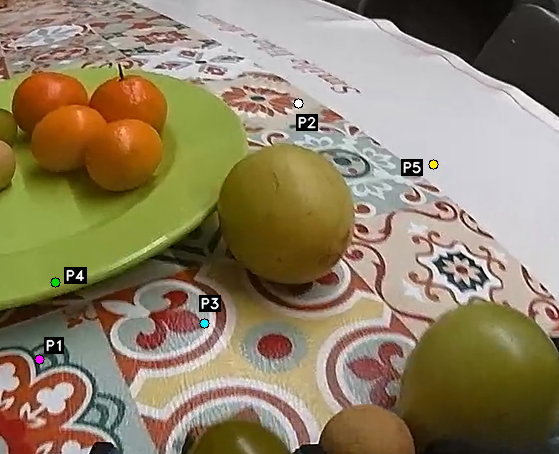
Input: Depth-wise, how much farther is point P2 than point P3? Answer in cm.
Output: 17 cm
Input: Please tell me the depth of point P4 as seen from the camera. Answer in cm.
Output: 14 cm
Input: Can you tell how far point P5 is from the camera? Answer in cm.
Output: 28 cm
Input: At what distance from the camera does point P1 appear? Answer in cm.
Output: 14 cm
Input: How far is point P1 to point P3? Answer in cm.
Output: 6 cm
